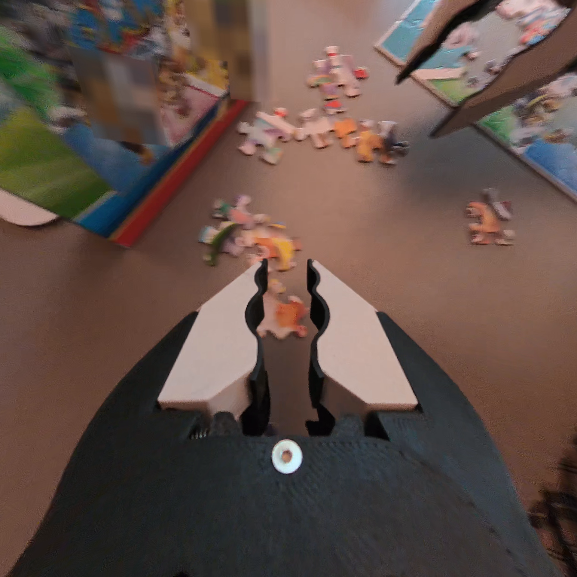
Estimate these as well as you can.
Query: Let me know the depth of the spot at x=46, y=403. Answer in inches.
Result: 6.8 inches
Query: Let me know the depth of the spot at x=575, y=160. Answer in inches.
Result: 8.6 inches
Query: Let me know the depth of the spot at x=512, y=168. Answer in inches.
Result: 8.4 inches
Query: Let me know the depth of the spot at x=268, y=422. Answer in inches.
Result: 7.0 inches
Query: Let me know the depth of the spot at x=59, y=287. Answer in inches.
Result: 7.2 inches
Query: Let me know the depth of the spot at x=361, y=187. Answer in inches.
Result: 8.1 inches
